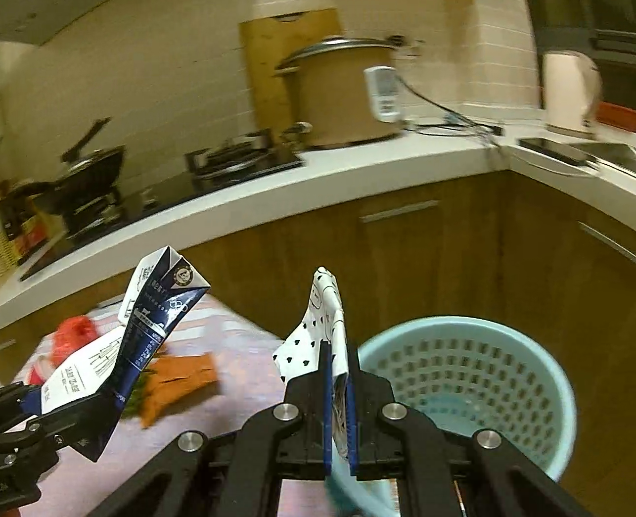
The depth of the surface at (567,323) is 427 mm.
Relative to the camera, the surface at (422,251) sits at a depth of 560 mm.
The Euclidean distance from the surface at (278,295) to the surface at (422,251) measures 283 mm.
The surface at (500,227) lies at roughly 554 mm from the camera.
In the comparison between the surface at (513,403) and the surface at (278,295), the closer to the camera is the surface at (513,403).
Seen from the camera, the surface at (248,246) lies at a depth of 484 mm.
